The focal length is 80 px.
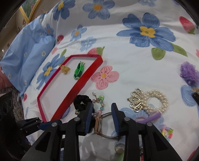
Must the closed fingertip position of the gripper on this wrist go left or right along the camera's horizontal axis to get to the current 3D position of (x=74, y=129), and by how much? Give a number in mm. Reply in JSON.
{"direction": "left", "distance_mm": 27}

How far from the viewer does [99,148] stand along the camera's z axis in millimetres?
116

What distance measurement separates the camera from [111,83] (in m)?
0.197

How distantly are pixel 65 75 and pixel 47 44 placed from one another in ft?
1.750

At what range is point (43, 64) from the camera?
50.0 cm

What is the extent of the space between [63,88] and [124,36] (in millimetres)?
337

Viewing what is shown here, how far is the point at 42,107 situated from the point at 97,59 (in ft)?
1.007

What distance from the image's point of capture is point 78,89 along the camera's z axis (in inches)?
8.43

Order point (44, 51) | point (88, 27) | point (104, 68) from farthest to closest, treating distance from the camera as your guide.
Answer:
point (44, 51)
point (88, 27)
point (104, 68)

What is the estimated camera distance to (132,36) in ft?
0.857

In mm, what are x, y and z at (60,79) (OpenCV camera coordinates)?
(-181, -23, 307)

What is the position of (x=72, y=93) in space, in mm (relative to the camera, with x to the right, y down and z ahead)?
(-79, 22, 200)

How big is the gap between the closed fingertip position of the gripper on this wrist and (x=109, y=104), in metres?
0.044

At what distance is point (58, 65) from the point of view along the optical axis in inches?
15.04

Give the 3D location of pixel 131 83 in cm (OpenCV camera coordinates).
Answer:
(7.2, -0.3, 17.2)

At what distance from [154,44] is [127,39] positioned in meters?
0.114

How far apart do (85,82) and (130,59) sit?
0.153 metres

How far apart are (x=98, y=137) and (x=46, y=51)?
768 millimetres

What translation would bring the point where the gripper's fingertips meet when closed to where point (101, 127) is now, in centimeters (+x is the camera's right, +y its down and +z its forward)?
(0.0, 5.5, 1.5)

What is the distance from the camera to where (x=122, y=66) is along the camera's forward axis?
209 mm

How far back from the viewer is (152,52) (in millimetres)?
187

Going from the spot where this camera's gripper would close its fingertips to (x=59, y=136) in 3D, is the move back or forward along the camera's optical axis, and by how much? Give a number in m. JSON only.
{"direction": "back", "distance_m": 0.070}

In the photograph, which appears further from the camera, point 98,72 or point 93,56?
point 93,56

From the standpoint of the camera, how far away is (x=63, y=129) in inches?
2.43

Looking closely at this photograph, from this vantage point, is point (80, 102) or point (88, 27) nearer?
point (80, 102)

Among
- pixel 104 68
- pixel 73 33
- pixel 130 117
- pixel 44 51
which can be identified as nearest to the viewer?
pixel 130 117

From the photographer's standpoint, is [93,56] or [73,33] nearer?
[93,56]
